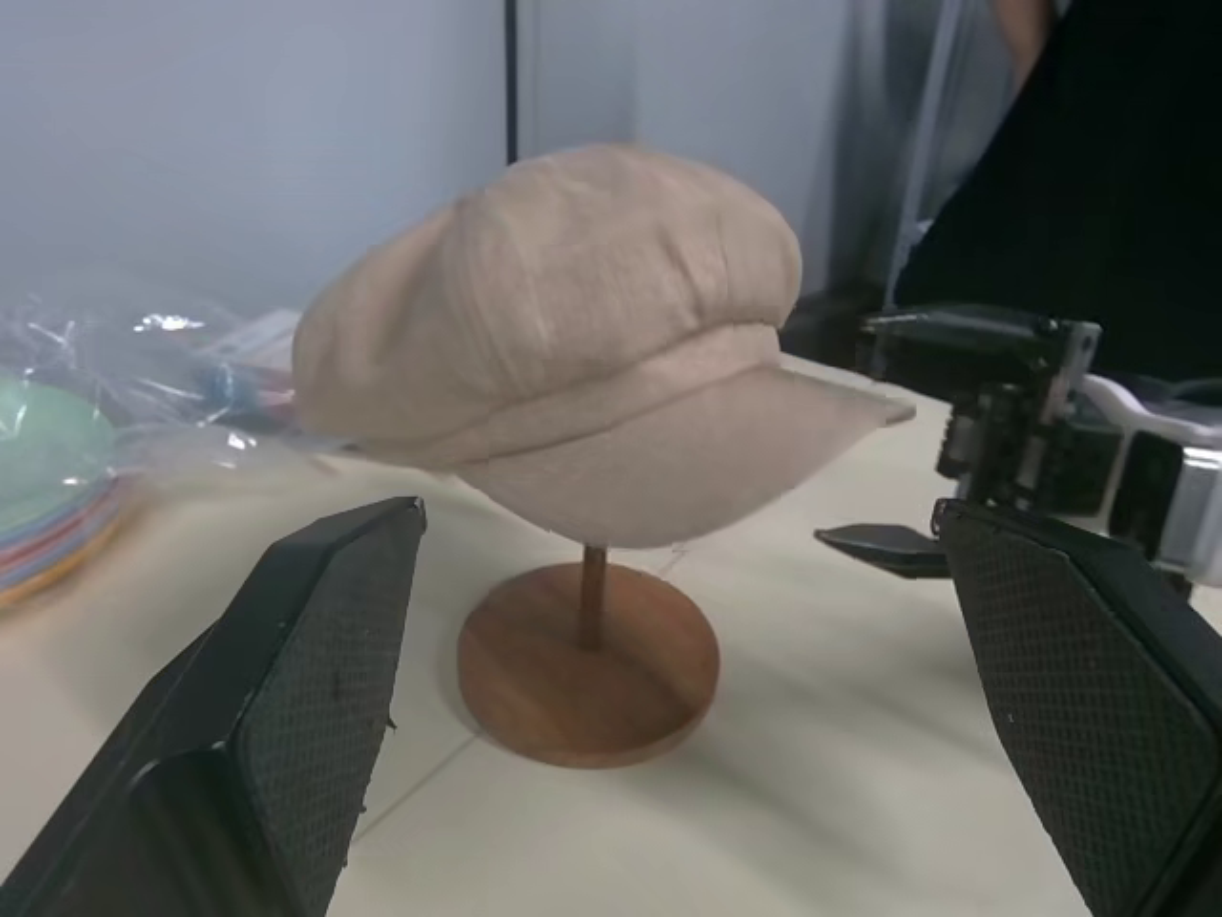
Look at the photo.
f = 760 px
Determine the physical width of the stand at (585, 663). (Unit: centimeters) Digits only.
13.4
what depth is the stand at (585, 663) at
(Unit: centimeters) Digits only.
37.8
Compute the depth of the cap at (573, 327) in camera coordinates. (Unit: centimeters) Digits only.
21.7
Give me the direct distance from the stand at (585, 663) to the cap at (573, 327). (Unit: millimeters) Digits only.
213
